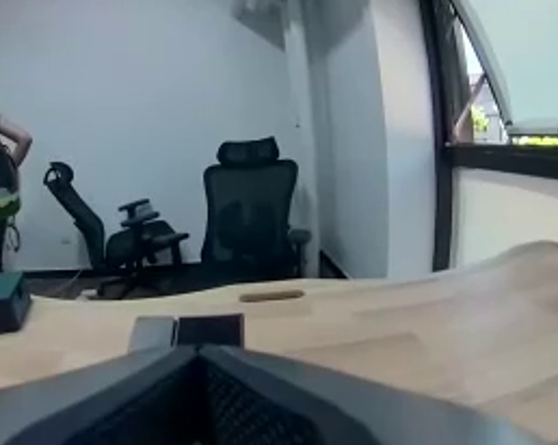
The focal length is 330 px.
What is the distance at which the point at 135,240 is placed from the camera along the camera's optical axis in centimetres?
178.0

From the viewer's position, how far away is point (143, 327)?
31.1cm

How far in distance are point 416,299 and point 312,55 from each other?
185.0 cm

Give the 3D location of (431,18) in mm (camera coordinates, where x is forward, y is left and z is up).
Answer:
(1246, -695, 847)

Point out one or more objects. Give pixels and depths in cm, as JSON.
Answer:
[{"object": "telephone", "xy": [189, 333], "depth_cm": 31.0}]

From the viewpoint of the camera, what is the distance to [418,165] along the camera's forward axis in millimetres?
1413

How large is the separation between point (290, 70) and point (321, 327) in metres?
1.789

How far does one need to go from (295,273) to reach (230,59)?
1.550 metres

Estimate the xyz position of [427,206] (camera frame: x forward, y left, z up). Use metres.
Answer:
(1.463, -0.664, 0.064)

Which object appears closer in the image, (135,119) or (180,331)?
(180,331)

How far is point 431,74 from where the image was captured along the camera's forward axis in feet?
4.349

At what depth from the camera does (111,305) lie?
1.782 feet

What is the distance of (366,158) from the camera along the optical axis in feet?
5.231

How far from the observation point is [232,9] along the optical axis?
199.0cm

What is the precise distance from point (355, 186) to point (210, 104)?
1.136 metres

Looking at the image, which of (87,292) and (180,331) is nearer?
(180,331)

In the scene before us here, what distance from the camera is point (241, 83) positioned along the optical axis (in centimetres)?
215.2
